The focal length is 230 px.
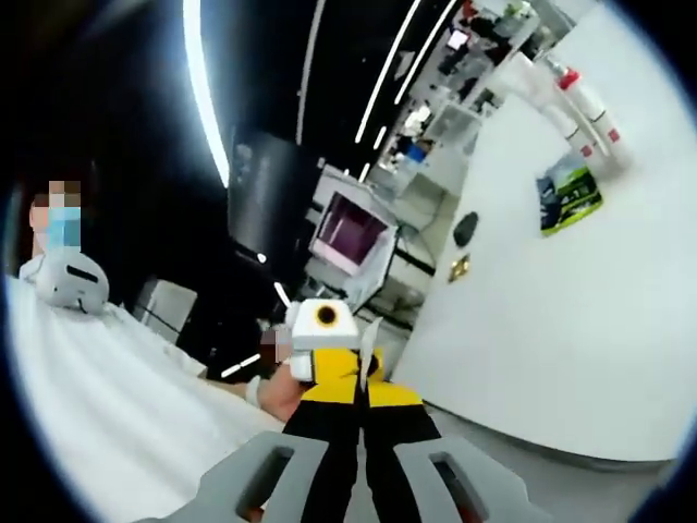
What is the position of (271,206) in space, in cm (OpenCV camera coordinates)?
(-32.4, -23.4, 75.0)

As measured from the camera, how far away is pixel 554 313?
18.8 cm

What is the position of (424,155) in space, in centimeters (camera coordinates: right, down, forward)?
(78.7, -151.2, 263.4)

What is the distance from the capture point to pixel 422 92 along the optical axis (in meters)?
3.646

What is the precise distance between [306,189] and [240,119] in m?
2.333

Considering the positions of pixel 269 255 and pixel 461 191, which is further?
pixel 461 191

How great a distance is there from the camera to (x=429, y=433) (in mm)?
62

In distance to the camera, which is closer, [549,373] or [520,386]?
[549,373]

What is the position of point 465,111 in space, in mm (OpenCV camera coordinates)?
(834, -1310, 1407)

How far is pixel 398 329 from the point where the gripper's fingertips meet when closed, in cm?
184.5

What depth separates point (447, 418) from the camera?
0.259m

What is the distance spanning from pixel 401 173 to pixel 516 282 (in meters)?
3.208

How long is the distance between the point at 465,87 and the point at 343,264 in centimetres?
280.8

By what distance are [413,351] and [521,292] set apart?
0.922 feet

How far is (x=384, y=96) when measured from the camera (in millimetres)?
3995

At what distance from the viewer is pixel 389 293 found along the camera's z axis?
7.663 ft

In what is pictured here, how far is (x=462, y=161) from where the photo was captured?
217.3cm

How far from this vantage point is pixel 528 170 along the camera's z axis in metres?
0.353

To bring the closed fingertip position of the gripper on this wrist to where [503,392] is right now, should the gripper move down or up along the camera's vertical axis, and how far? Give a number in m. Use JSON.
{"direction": "down", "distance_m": 0.082}

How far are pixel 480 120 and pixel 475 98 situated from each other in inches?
20.78

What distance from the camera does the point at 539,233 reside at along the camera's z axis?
268 mm

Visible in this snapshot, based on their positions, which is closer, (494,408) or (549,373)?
(549,373)

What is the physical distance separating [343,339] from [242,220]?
32.50 inches

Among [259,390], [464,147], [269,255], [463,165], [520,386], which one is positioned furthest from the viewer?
[463,165]

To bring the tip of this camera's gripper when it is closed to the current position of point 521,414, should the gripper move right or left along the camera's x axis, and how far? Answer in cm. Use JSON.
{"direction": "right", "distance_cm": 14.9}

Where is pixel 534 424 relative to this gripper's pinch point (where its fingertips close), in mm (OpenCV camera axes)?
(151, 90, 9)

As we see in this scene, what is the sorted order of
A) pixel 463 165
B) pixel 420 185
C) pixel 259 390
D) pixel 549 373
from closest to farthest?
1. pixel 549 373
2. pixel 259 390
3. pixel 463 165
4. pixel 420 185
